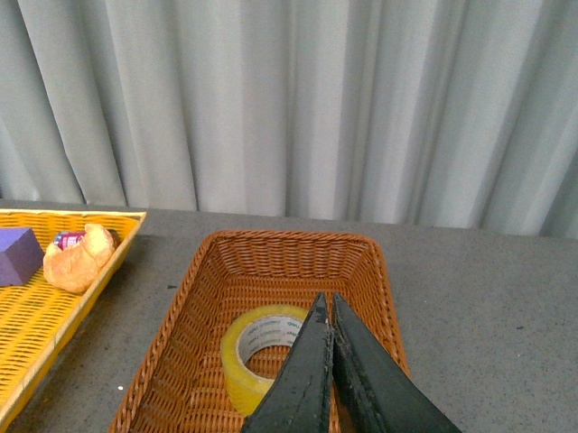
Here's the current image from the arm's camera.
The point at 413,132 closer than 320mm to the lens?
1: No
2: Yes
1
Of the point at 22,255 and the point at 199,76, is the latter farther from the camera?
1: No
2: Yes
2
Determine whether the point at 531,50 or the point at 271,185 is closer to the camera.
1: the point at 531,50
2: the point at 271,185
1
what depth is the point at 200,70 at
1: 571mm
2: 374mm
1
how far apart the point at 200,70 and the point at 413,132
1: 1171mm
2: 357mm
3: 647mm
2
